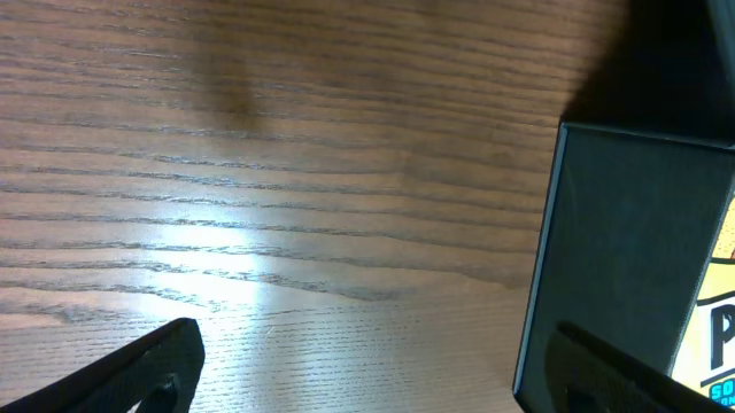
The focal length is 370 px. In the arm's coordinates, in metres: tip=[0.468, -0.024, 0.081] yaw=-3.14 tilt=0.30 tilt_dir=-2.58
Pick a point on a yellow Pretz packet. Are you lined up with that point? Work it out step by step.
Yellow Pretz packet: at (703, 372)
Where the gripper would land: (321, 223)
Offset right in the image ~ 0.141 m
Offset up in the image ~ -0.045 m
Image right, in the arm's axes = (cos(yaw), sin(yaw)) = (cos(-3.14), sin(-3.14)) = (-1.000, -0.002)
Image up, in the arm's axes = (-sin(yaw), cos(yaw)) = (0.002, -1.000)
Move = offset right * image right + offset up * image up = 0.141 * (-1.000, -0.002) + (-0.045) * (0.002, -1.000) = (-0.141, 0.045) m
Goal = tip + move = (0.468, -0.024) + (-0.141, 0.045) = (0.327, 0.021) m
Distance to move = sqrt((-0.141)**2 + 0.045**2) = 0.148 m
Lined up (within 0.02 m)? 0.148 >= 0.02, so no
